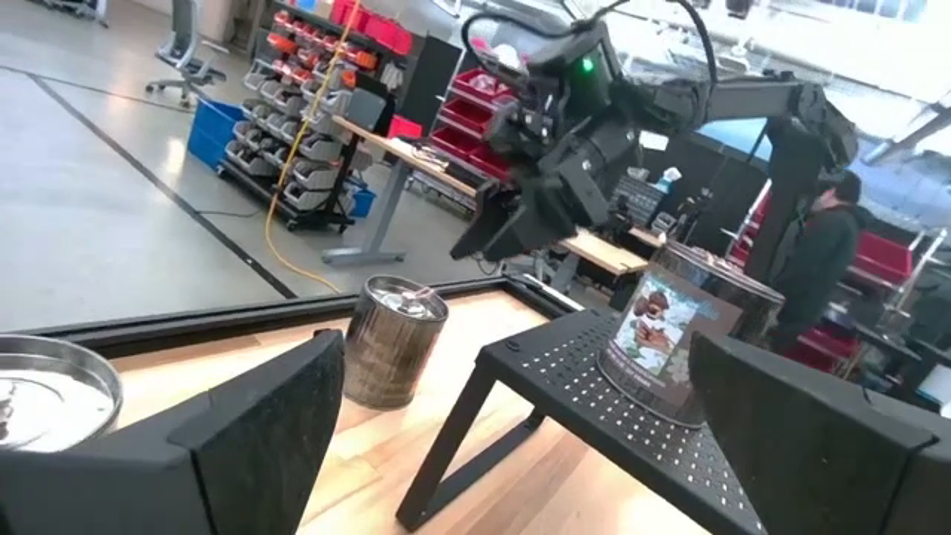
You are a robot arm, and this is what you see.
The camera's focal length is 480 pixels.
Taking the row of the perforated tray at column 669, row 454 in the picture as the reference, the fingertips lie above it.
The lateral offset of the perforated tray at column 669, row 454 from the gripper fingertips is 83mm right.
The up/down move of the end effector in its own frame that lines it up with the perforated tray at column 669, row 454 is 108mm down.
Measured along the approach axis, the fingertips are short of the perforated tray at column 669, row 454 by 94mm.
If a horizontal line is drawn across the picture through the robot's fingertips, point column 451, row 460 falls below it.
